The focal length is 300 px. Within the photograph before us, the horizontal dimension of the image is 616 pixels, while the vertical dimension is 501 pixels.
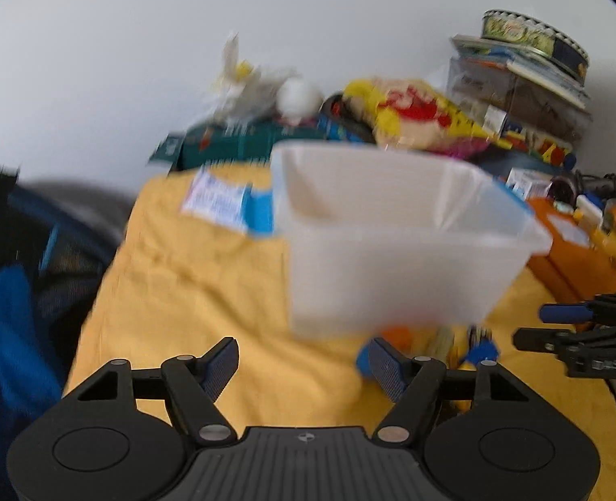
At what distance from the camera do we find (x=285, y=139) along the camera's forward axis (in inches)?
20.37

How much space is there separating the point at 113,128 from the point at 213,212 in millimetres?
469

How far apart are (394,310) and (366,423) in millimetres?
106

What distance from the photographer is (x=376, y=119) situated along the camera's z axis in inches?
19.13

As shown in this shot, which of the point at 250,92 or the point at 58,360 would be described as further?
the point at 250,92

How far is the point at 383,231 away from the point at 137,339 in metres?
0.240

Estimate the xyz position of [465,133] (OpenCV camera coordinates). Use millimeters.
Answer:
(296, -225, 484)

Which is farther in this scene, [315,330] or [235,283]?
[235,283]

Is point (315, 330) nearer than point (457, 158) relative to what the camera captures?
Yes

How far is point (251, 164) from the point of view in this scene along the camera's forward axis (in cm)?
50.5

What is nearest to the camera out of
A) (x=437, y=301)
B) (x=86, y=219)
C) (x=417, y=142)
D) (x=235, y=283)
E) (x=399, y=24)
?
(x=437, y=301)

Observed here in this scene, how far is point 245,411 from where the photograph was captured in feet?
0.712

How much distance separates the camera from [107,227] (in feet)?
2.476

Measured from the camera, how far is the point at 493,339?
0.301 m

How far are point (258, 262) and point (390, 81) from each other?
448mm

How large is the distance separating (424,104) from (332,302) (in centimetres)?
41.8

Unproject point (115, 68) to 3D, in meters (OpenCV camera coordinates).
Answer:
(-0.439, -0.436, 0.497)

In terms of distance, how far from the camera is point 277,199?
22.0 centimetres

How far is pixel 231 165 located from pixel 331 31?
40.3cm

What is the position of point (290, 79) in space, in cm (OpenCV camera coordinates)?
(-3.2, -34.0, 53.2)

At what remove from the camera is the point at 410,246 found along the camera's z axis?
20.0 centimetres

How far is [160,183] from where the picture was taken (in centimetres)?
44.0

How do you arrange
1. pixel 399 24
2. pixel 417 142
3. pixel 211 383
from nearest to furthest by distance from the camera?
pixel 211 383, pixel 417 142, pixel 399 24
